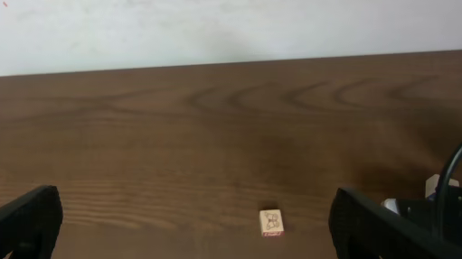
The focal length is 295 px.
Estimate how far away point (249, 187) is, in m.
0.494
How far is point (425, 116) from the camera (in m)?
0.524
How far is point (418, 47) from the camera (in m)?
0.625
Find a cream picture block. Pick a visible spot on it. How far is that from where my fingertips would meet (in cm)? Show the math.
Where the fingertips would meet: pixel (190, 201), depth: about 9.5 cm
Cream picture block: pixel (271, 223), depth: about 42.8 cm
Forward = object depth - fingertip depth = 42.8 - 9.5 = 33.3 cm
Right of the fingertips: about 11.6 cm
Down from the fingertips: about 15.1 cm
Total distance = sqrt(forward^2 + right^2 + down^2) = sqrt(33.3^2 + 11.6^2 + 15.1^2) = 38.4 cm
